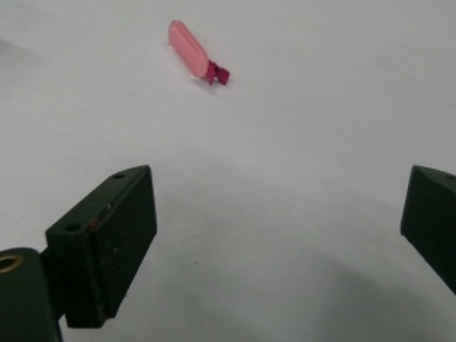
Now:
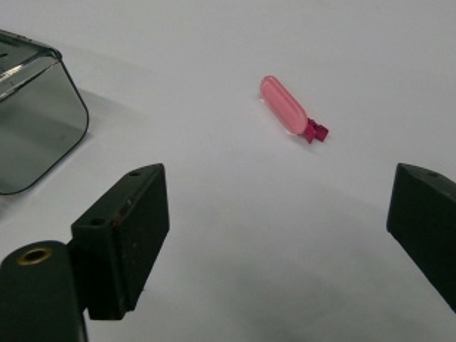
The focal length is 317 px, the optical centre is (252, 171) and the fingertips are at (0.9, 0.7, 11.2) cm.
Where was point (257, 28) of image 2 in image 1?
out of view
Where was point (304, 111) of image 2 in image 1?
[205, 53]
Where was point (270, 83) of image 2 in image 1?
[177, 28]
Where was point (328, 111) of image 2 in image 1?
[236, 59]
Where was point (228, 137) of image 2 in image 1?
[130, 80]
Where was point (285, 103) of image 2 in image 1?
[188, 47]
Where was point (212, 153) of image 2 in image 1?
[111, 94]
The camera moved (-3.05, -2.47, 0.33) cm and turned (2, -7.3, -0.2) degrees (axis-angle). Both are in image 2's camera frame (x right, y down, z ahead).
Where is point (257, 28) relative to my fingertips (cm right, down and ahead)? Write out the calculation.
Match in image 1: out of view, so can't triangulate
Depth by eye: about 24.6 cm
Right of the camera = (x - centre x) * depth / focal length = (257 - 252) * 24.6 / 317 = 0.4 cm
Down from the camera = (y - centre y) * depth / focal length = (28 - 171) * 24.6 / 317 = -11.1 cm
Offset = (right, down, depth) - fingertips = (0.4, -11.1, 24.6) - (0.9, 0.7, 11.2) = (-0.5, -11.8, 13.4) cm
Between the fingers? no
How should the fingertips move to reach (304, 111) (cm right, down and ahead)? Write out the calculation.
Match in image 1: (205, 53)
Lens distortion: small
Corrected for the turn = (205, 53) rotated by (-2, 7.3, 0.2) degrees = (246, 67)
Parallax in x = 246 - 304 = -58 px
Pixels from centre = 246 - 252 = -6 px
Depth = (focal length * move right - pixels from centre * move ahead) / parallax = (317 * (-3.05) - (-6) * 0.33) / (-58) = (-966.85 - (-1.98)) / (-58) = -964.87 / (-58) = 16.6 cm
Right of the camera = (x - centre x) * depth / focal length = (304 - 252) * 16.6 / 317 = 2.7 cm
Down from the camera = (y - centre y) * depth / focal length = (111 - 171) * 16.6 / 317 = -3.1 cm
Offset = (right, down, depth) - fingertips = (2.7, -3.1, 16.6) - (0.9, 0.7, 11.2) = (1.8, -3.8, 5.4) cm
Between the fingers? no
